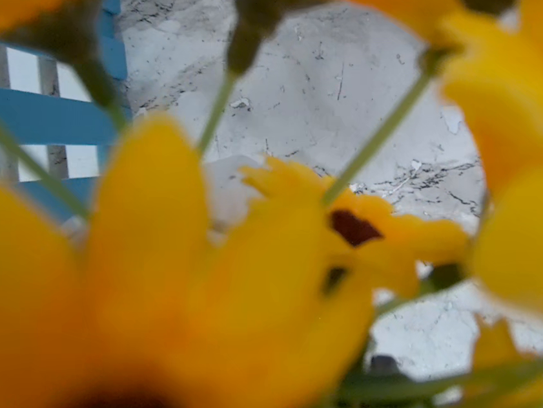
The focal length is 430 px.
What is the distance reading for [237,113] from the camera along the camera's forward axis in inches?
10.32

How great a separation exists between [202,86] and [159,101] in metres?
0.028

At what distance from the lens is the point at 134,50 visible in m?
0.271

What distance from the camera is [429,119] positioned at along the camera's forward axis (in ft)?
0.778

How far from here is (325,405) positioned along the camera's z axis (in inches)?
2.69

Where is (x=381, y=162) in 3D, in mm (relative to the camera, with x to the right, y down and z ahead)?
(65, -23, 246)

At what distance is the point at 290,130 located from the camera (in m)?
0.256

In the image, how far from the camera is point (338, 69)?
24.6cm

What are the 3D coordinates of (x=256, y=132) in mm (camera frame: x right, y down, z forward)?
(-7, -41, 261)

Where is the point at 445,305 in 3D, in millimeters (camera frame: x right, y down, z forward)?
(101, 53, 247)

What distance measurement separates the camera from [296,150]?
256 millimetres

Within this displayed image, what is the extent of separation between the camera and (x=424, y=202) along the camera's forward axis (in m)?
0.243

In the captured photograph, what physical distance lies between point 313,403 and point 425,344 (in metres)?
0.208

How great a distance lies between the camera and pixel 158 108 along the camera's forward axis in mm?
272
